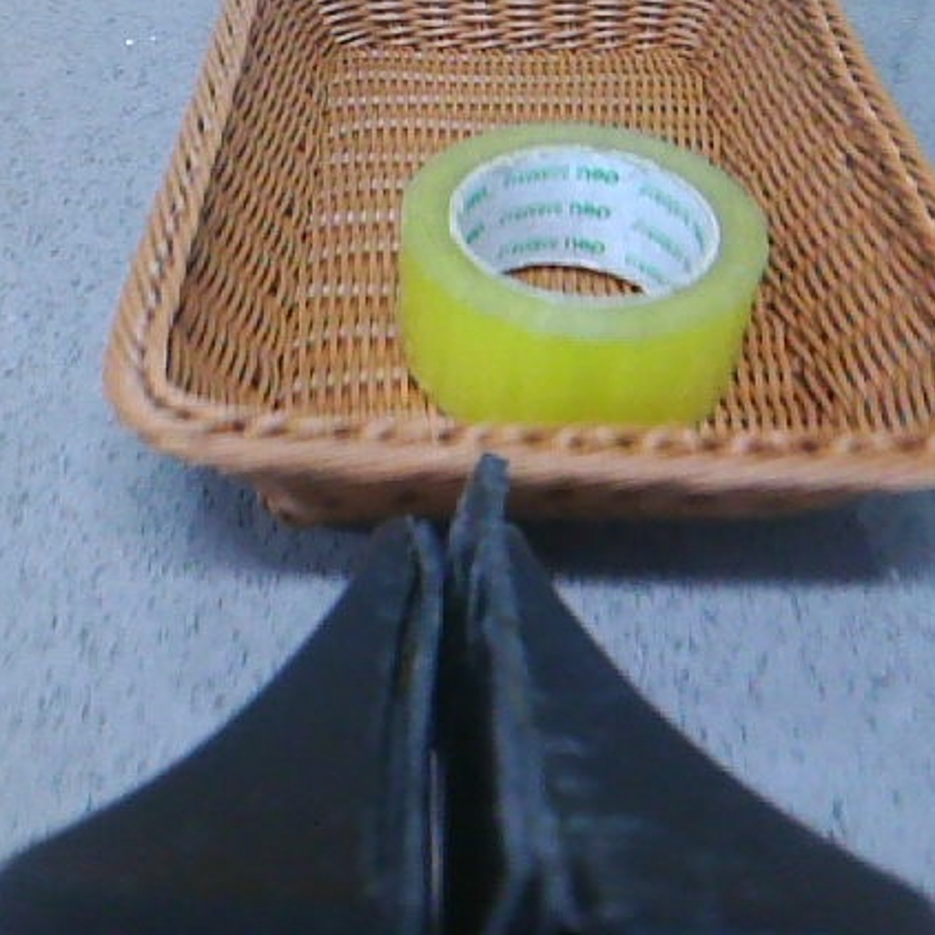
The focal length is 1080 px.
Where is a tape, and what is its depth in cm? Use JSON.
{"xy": [625, 204], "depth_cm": 36.2}
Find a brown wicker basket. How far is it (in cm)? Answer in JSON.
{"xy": [391, 27], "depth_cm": 51.0}
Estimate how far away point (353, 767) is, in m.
0.066
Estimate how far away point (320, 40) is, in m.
0.497
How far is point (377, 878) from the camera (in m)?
0.053
